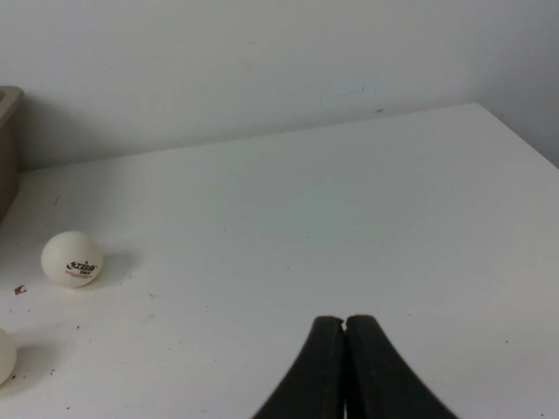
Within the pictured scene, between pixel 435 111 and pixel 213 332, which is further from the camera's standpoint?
pixel 435 111

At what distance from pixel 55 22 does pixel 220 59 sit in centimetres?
15.2

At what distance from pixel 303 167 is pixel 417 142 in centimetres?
12.3

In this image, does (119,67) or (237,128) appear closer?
(119,67)

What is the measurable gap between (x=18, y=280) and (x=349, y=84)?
0.37 meters

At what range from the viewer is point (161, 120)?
1.900ft

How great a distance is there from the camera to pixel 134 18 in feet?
1.70

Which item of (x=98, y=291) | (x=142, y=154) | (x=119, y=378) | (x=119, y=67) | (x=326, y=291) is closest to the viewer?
(x=119, y=378)

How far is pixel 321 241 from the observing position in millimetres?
417

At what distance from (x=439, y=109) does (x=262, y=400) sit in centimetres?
42.8

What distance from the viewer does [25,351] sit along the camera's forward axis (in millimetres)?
357

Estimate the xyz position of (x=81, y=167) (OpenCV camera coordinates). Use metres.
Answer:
(-0.206, -0.044, 0.577)

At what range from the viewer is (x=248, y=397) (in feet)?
1.00

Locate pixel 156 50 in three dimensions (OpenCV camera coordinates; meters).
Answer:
(-0.120, -0.156, 0.539)

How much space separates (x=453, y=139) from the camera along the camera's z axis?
1.760ft

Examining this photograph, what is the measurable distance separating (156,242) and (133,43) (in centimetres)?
21.2

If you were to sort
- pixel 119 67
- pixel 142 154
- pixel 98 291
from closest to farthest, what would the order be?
pixel 98 291, pixel 119 67, pixel 142 154

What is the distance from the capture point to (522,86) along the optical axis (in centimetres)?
61.1

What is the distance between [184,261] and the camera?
1.371 feet

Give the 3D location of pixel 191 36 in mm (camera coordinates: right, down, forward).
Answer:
(-86, -170, 535)

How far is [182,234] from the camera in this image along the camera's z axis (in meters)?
0.45

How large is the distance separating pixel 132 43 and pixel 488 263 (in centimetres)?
38.9

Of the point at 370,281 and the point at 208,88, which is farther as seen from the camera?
the point at 208,88
